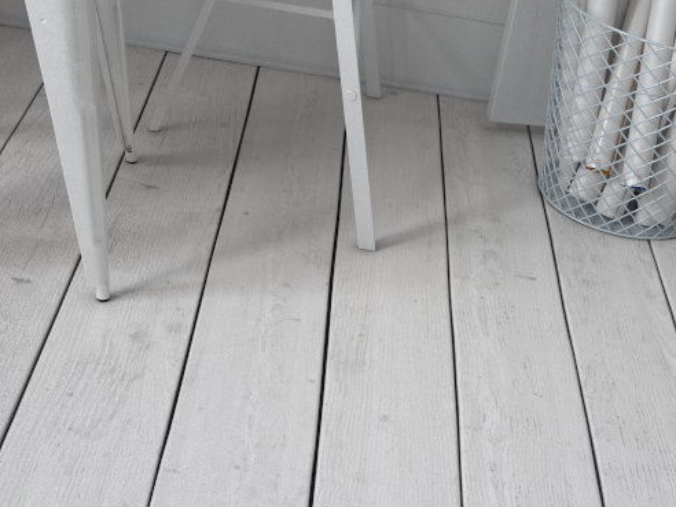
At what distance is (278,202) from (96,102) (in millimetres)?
449

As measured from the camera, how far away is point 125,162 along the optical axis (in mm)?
1983

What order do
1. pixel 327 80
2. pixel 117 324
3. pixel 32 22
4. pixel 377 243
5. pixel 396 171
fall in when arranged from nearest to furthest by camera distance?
1. pixel 32 22
2. pixel 117 324
3. pixel 377 243
4. pixel 396 171
5. pixel 327 80

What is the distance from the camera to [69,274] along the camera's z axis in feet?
5.56

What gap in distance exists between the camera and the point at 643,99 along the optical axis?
1.94 metres

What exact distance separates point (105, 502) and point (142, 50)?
4.01 ft

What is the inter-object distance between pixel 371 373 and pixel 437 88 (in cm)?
95

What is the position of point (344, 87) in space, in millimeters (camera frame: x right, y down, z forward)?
(10, -231, 1717)

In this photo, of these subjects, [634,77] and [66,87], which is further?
[634,77]

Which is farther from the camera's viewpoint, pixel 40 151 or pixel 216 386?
pixel 40 151

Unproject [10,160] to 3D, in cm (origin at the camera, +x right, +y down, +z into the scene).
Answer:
(-50, -14, 194)

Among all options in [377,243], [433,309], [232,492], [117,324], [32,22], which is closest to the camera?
[232,492]

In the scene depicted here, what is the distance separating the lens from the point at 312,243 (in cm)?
185

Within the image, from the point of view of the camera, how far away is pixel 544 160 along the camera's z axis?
6.84 ft

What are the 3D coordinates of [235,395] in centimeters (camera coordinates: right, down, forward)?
(-12, 17, 152)

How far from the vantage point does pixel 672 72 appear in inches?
76.4

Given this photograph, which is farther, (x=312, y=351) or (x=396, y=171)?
(x=396, y=171)

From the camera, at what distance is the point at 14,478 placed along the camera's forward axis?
1.35m

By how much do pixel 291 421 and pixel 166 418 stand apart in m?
0.15

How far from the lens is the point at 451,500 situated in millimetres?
1397

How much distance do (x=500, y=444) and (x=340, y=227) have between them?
1.74 ft

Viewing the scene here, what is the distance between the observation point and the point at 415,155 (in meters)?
2.15

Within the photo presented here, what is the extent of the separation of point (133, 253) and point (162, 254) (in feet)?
0.13
